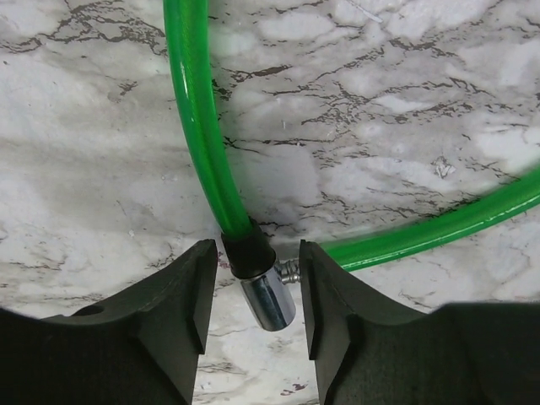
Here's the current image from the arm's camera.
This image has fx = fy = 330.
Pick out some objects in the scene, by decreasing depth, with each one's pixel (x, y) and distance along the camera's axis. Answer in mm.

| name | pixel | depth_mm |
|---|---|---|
| silver metal connector | [289, 270] | 159 |
| silver metal connector | [271, 302] | 154 |
| green hose | [186, 21] | 101 |

